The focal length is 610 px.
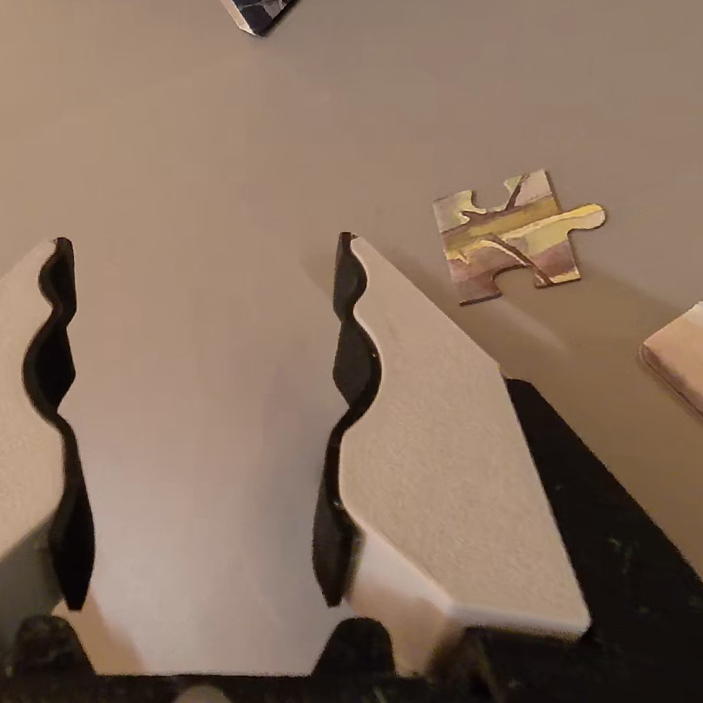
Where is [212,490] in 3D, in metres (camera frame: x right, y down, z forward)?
(-0.044, 0.042, 0.185)

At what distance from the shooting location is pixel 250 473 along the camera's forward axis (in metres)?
0.184

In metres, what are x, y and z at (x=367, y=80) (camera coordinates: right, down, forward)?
(0.004, -0.092, 0.206)

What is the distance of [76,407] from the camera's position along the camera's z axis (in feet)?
0.654

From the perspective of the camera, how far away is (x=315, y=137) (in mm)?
205

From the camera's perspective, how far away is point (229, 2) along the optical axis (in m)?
0.202

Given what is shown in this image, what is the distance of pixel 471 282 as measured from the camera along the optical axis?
7.29 inches

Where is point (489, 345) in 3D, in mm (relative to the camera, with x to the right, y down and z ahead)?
(35, -3, 181)

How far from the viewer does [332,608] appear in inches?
6.73

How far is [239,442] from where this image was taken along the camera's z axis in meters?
0.187

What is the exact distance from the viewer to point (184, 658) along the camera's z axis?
176 millimetres

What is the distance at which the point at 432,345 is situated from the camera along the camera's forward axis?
0.349 ft
